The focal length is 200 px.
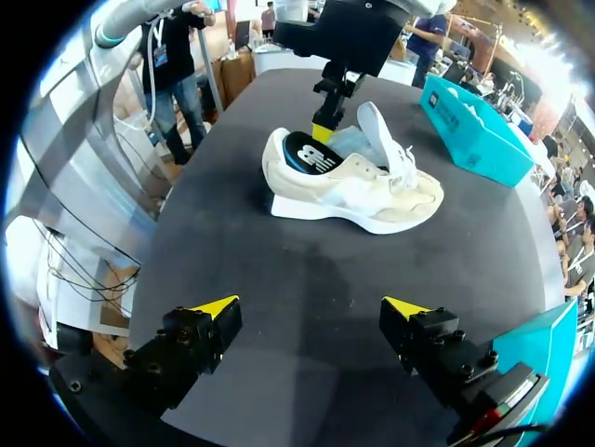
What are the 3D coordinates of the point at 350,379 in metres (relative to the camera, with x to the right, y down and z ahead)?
(0.051, 0.192, 0.193)

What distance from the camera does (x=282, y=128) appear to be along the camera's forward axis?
0.221 meters

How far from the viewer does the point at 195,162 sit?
0.362m

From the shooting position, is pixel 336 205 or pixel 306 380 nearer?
pixel 306 380

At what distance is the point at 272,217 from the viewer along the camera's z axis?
30.0cm

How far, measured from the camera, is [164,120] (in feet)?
2.723

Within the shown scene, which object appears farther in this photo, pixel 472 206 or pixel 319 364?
pixel 472 206

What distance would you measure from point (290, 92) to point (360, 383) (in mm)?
732

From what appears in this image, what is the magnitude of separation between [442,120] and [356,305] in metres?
0.562

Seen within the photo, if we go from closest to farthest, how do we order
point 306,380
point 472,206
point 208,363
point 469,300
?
point 208,363 → point 306,380 → point 469,300 → point 472,206

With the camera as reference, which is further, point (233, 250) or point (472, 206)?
point (472, 206)

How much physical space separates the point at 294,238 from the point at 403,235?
0.565 feet

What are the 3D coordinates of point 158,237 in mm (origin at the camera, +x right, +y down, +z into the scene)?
(-278, 14, 278)

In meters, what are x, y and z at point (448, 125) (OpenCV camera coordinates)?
(0.385, -0.290, 0.389)

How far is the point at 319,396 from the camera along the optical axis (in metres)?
0.182

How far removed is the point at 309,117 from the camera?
43.8 centimetres

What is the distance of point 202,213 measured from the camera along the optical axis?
301mm

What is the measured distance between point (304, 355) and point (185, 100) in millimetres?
1406

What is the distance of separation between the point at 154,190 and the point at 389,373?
5.304ft

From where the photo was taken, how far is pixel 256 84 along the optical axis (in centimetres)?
57.1

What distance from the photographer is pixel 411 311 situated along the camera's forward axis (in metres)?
0.081

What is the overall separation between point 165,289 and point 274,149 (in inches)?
10.53

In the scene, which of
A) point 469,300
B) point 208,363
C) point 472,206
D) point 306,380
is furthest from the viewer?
point 472,206
